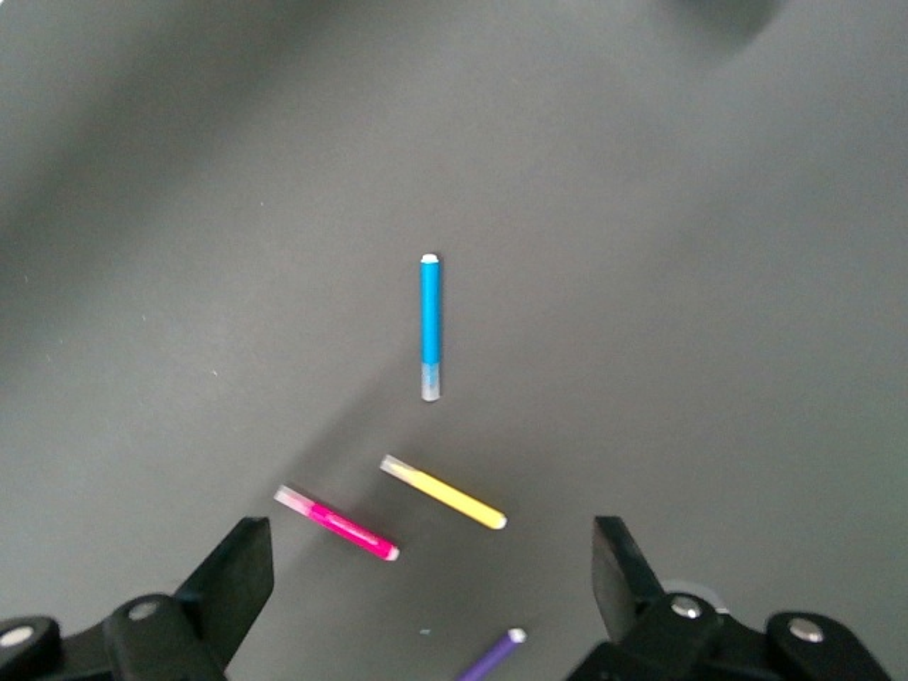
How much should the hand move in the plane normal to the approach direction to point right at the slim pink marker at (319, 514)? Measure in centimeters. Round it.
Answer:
12 centimeters to the left, 15 centimeters down
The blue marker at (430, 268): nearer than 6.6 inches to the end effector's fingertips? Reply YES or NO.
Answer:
NO
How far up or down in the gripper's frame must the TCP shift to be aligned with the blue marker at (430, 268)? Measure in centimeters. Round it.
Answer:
9 centimeters up
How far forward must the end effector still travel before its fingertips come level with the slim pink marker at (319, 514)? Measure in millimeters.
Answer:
around 360 millimeters
